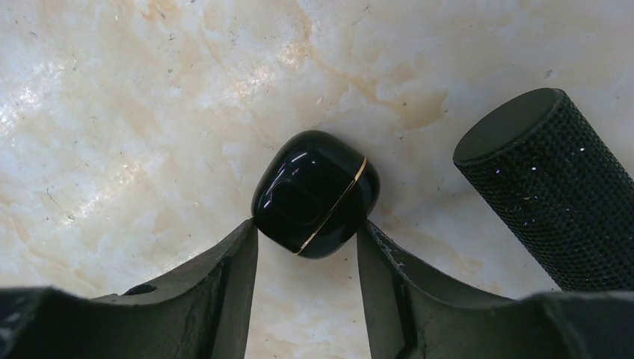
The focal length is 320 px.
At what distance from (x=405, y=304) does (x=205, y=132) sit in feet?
0.378

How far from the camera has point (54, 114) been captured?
6.11 inches

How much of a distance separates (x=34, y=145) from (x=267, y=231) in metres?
0.133

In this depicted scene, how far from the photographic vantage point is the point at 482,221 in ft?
0.469

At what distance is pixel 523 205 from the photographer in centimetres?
10.5

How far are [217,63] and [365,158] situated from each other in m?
0.074

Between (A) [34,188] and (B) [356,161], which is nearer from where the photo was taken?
(B) [356,161]

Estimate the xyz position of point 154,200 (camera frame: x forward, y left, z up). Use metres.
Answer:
(0.165, 0.083, -0.009)

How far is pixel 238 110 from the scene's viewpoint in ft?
0.463

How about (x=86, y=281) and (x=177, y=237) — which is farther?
(x=86, y=281)

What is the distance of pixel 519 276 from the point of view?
0.491 ft

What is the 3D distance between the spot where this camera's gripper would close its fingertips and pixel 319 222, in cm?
2.1

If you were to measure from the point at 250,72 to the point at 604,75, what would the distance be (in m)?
0.133

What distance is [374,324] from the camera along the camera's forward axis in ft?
0.344

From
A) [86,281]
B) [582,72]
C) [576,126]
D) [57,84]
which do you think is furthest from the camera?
[86,281]

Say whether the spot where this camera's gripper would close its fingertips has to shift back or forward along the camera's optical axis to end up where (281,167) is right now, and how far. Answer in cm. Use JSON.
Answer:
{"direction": "back", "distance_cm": 2.2}

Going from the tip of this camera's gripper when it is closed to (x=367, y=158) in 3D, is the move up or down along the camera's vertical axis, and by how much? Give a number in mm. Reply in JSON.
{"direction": "up", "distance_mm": 31}

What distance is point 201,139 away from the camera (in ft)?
0.488

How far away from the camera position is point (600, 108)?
12.0cm

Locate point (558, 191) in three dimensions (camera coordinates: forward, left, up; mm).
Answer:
(99, -75, -3)

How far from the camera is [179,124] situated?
0.483 ft

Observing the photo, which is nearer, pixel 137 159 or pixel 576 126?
pixel 576 126

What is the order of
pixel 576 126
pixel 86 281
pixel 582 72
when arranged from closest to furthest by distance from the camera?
1. pixel 576 126
2. pixel 582 72
3. pixel 86 281

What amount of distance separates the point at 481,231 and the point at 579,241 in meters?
0.042

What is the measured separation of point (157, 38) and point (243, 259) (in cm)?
10.0

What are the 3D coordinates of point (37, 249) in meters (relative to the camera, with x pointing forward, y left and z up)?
(0.190, 0.166, -0.040)

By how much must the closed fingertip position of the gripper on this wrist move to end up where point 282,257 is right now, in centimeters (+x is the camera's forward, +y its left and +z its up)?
(1.7, 1.4, -1.8)
